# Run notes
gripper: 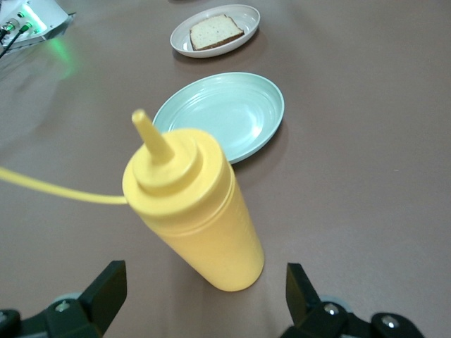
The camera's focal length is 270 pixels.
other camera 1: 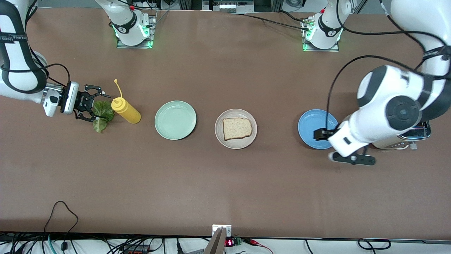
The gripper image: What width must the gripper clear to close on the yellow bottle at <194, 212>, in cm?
Roughly 6 centimeters.
